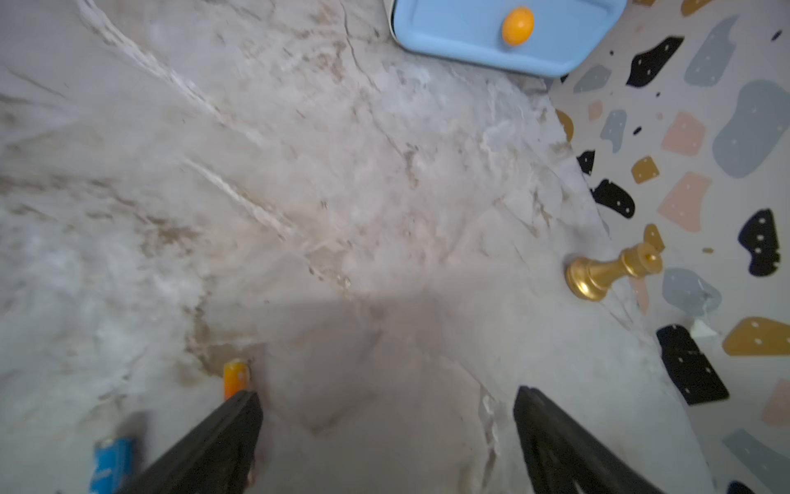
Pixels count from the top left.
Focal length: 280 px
What is the Euclidean distance from the gripper fingertips to the blue battery? (in inches) Round it. 4 in.
